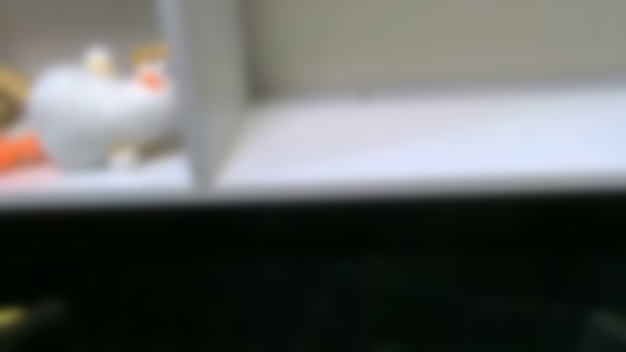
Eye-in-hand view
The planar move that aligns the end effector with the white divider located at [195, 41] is 7.0 centimeters to the left and 0.4 centimeters up.
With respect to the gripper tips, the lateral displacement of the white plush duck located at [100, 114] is 14.4 centimeters to the left.
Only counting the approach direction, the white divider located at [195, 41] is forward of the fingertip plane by 22.3 centimeters.
